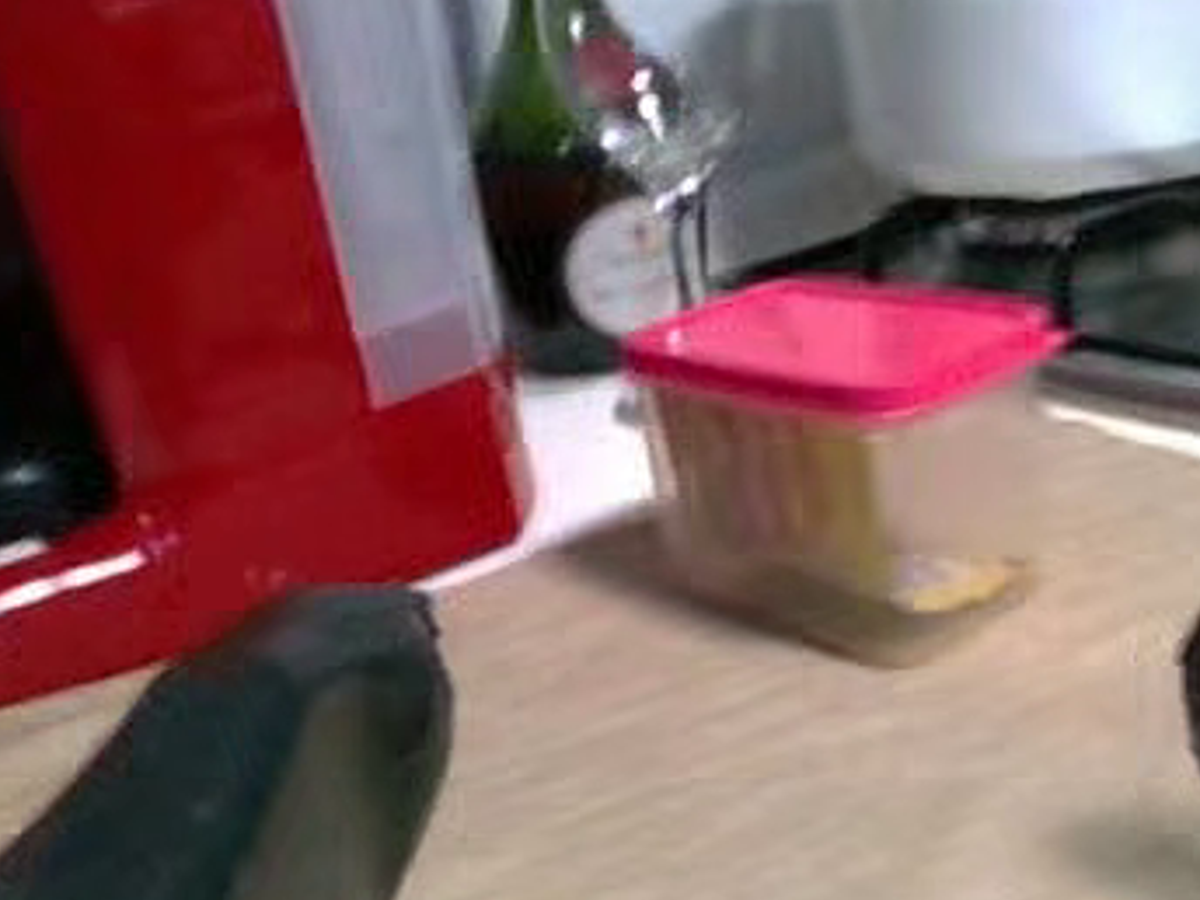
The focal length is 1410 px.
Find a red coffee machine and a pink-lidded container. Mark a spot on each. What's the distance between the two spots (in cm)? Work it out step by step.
Red coffee machine: pixel (36, 322), depth ≈ 36.5 cm
Pink-lidded container: pixel (842, 437), depth ≈ 29.6 cm
Gap across the image ≈ 20.6 cm
Depth gap = 36.5 - 29.6 = 6.9 cm
Total distance = √(gap across the image² + depth gap²) = √(20.6² + 6.9²) = 21.7 cm
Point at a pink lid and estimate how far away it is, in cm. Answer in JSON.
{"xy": [804, 343], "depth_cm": 32.3}
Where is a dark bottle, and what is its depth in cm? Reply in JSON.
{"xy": [577, 238], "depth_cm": 53.8}
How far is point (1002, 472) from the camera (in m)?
0.318
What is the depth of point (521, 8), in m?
0.529
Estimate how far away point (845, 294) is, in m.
0.355
